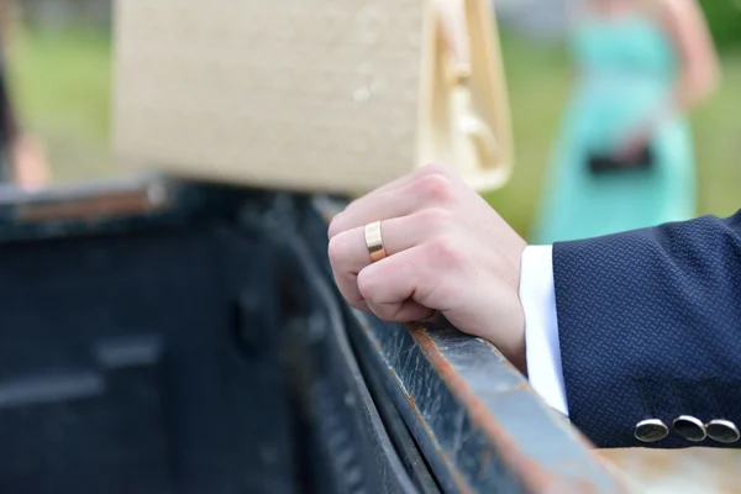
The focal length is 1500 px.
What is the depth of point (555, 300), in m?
0.736
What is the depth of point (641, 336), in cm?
71.3
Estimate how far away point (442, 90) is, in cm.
96.8
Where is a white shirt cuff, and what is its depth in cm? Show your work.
Position in the image: (542, 326)
Edges: (532, 246), (551, 406)
Span in the image = √((551 - 532)² + (406 - 246)²) = 161 px
Physical span ≈ 8.0 cm
Distance from the camera = focal length · physical span / span in the image = 1500 · 8.0 / 161 = 74.5 cm
